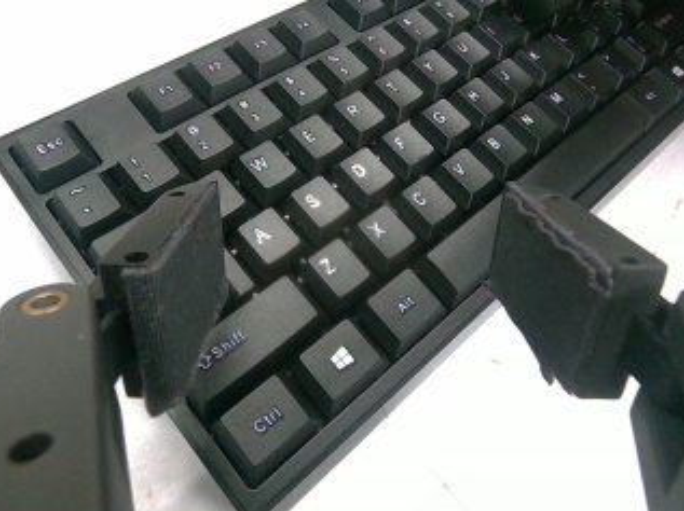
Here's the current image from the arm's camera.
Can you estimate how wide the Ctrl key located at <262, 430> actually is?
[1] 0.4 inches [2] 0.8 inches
2

